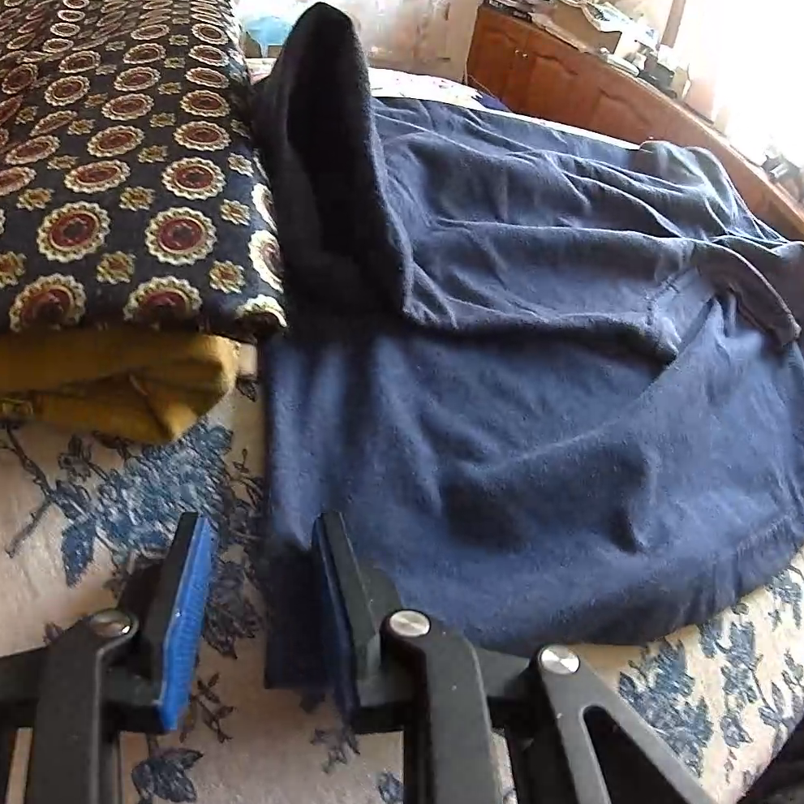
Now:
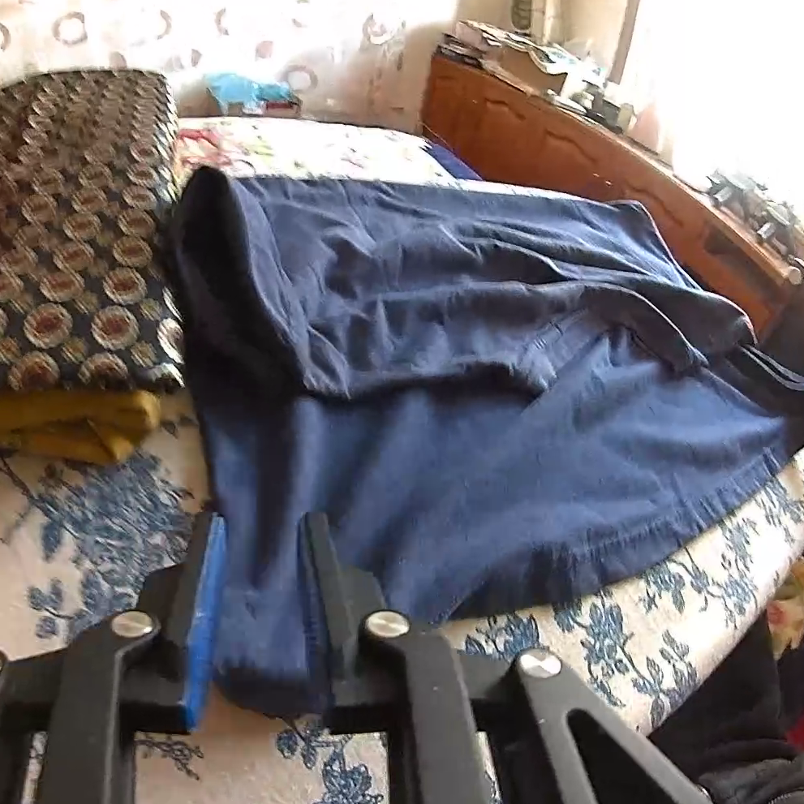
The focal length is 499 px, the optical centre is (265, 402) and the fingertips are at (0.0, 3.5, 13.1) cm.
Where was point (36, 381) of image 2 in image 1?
[49, 316]
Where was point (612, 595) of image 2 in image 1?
[747, 610]
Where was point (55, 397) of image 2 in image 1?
[82, 341]
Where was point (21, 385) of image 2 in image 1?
[24, 323]
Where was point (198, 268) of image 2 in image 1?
[297, 162]
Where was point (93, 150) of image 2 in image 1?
[141, 31]
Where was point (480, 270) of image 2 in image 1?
[587, 213]
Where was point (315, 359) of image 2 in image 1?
[416, 286]
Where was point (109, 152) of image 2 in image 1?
[162, 31]
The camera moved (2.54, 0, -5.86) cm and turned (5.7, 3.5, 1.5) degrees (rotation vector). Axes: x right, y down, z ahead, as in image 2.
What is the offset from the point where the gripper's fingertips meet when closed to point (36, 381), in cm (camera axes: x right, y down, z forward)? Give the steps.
Same point in image 1: (49, 316)
Lens distortion: too large to triangulate
Estimated depth ≈ 14.9 cm
Right of the camera ≈ -7.4 cm
Down from the camera ≈ -0.7 cm
From the fingertips = (right, down, depth) − fingertips = (-7.4, -0.7, 14.9) − (0.0, 3.5, 13.1) = (-7.4, -4.2, 1.8) cm
Is that point where the fingertips would close? no
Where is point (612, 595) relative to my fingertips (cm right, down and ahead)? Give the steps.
Same point in image 1: (747, 610)
Lens distortion: too large to triangulate
Estimated depth ≈ 17.1 cm
Right of the camera ≈ 15.5 cm
Down from the camera ≈ 8.7 cm
From the fingertips = (right, down, depth) − fingertips = (15.5, 8.7, 17.1) − (0.0, 3.5, 13.1) = (15.5, 5.2, 4.0) cm
Is that point where the fingertips would close? no
